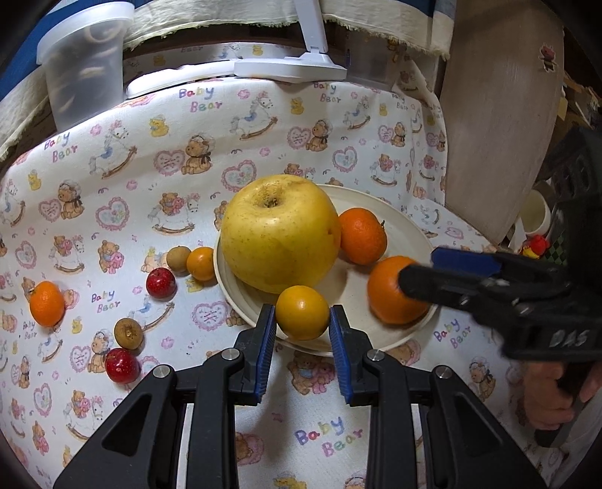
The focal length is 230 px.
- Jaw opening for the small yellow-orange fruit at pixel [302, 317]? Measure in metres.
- I'd say 0.027 metres.
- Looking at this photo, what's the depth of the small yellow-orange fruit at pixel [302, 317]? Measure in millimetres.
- That's 107 millimetres.
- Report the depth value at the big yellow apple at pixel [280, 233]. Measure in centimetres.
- Approximately 12.6 centimetres.
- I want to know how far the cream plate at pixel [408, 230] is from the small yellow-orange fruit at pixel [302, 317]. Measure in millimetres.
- Just about 169 millimetres.
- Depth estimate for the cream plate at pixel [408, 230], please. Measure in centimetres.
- 22.1 centimetres or so.
